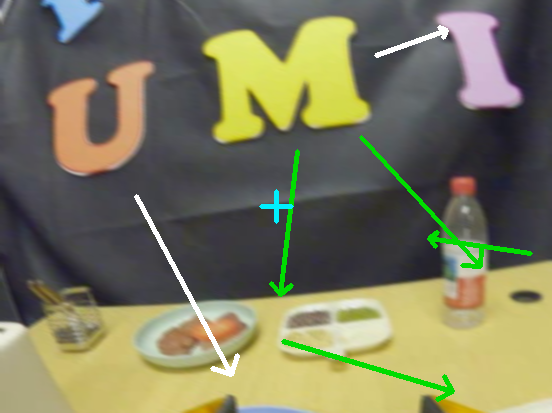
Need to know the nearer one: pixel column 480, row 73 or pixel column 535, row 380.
Pixel column 535, row 380
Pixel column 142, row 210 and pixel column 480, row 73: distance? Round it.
Approx. 87cm
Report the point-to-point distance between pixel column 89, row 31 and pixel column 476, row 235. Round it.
Approx. 112cm
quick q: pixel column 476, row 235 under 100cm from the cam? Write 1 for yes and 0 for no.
1
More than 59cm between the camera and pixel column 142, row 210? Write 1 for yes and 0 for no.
1
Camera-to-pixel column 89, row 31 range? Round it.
Approx. 84cm
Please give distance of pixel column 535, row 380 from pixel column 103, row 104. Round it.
Approx. 107cm
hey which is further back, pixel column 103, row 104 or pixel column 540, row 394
Pixel column 103, row 104
